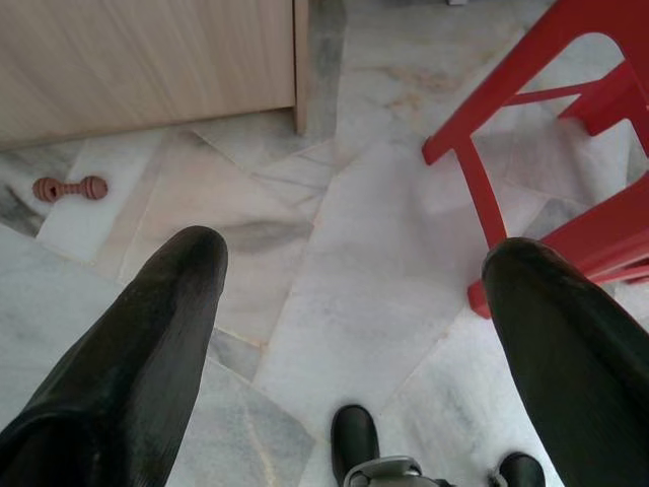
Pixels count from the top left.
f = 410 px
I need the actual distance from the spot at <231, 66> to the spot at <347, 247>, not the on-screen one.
~330 millimetres.
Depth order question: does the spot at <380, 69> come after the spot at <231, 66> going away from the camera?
Yes.
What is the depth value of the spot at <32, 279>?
~655 millimetres.
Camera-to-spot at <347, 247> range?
~703 millimetres.
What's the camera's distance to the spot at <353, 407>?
~622 millimetres.
